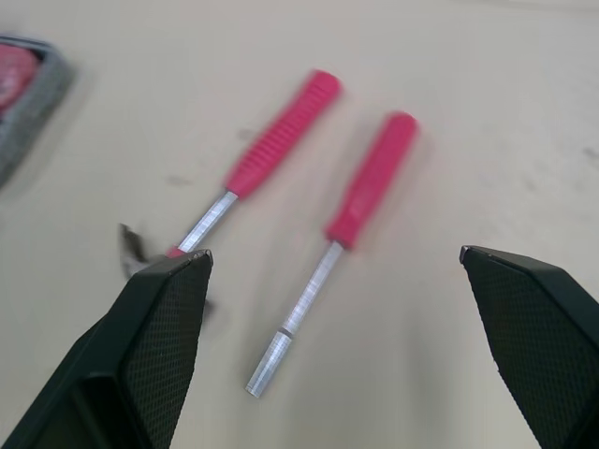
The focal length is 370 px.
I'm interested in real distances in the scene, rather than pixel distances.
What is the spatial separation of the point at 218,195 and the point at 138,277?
0.502ft

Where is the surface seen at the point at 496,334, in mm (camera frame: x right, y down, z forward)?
(46, 26, 86)

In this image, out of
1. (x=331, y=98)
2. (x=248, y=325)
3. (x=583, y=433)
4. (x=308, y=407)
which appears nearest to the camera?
(x=583, y=433)

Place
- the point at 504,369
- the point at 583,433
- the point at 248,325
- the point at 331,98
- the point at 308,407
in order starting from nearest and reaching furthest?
the point at 583,433 → the point at 504,369 → the point at 308,407 → the point at 248,325 → the point at 331,98

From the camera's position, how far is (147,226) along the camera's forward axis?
0.713 ft

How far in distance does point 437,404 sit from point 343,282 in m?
0.07

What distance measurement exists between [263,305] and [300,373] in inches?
1.51

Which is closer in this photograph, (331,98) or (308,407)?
(308,407)

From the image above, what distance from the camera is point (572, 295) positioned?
66 mm

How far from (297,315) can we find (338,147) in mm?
104

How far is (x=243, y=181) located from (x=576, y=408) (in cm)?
17.6

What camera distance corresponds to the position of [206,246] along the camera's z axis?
208mm

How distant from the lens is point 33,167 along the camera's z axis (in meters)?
0.25

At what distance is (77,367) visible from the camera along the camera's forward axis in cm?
5.6

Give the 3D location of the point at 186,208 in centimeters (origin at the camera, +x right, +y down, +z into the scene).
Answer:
(-6.8, -1.1, 22.1)

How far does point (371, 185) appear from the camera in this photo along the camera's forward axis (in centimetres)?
19.4

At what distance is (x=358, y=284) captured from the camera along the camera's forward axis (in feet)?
0.61

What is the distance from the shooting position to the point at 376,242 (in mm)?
195

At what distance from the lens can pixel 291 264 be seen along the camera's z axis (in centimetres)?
19.8

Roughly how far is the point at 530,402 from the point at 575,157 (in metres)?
0.19

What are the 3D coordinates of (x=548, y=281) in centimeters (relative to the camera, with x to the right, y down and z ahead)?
(4.7, 1.1, 7.0)

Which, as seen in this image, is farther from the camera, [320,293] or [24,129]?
[24,129]

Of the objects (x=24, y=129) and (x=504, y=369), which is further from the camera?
(x=24, y=129)
